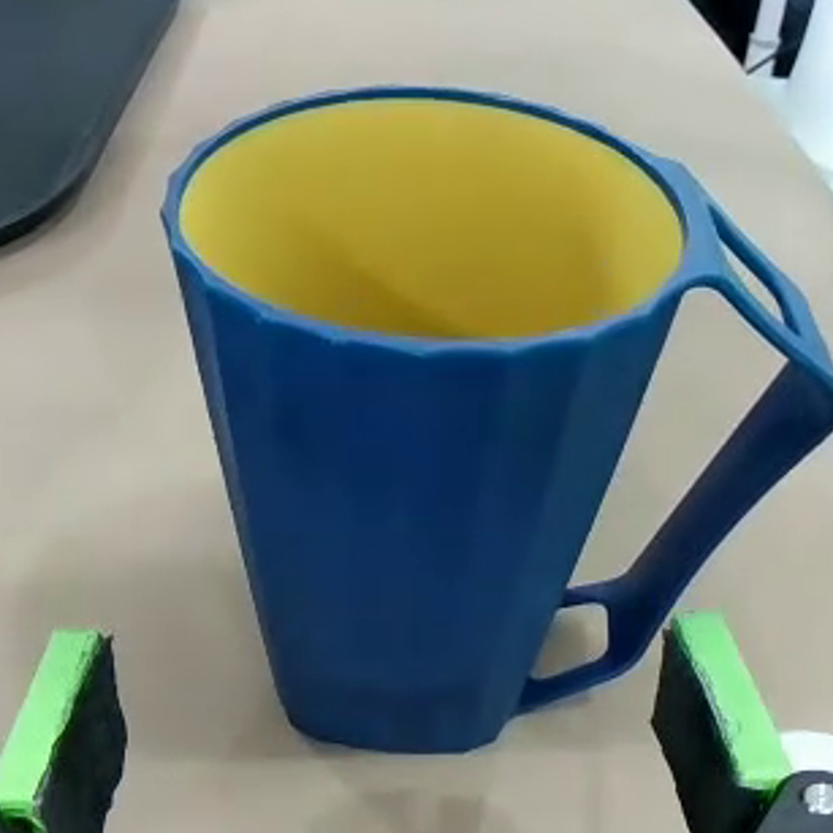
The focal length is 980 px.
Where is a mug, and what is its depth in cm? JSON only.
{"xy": [435, 283], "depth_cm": 18.8}
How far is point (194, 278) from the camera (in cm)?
12.5
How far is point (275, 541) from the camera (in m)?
0.15
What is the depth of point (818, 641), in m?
0.22
